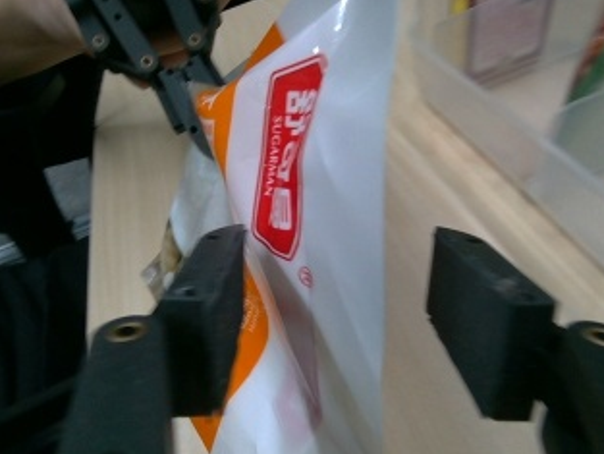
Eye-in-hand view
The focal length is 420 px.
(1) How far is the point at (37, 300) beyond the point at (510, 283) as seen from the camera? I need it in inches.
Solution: 9.8 inches
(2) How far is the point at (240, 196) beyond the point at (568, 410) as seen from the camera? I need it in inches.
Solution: 2.6 inches
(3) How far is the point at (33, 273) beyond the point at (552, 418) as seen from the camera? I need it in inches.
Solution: 11.6 inches
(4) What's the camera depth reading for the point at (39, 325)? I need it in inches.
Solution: 11.6 inches
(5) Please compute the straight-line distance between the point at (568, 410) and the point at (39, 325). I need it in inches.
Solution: 12.8 inches
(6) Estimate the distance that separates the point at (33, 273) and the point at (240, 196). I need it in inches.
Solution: 12.6 inches
